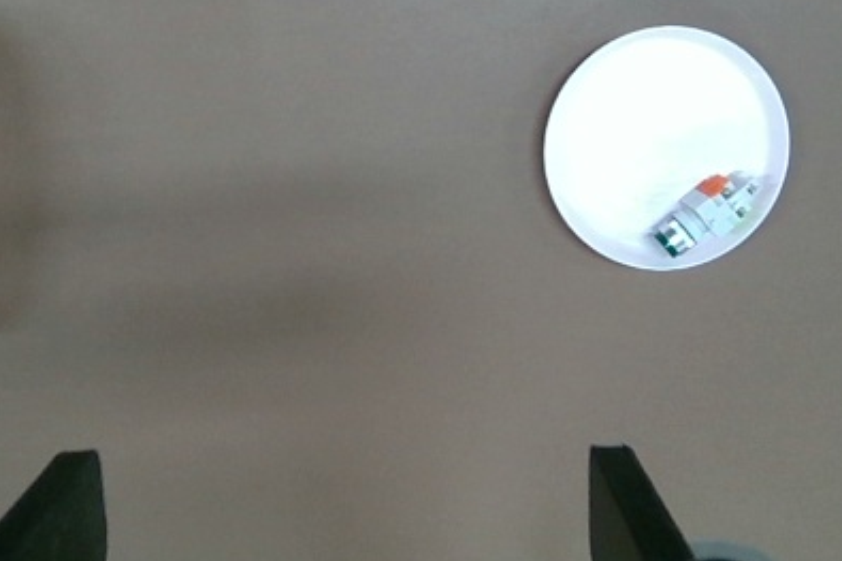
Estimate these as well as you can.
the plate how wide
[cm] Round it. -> 19 cm.
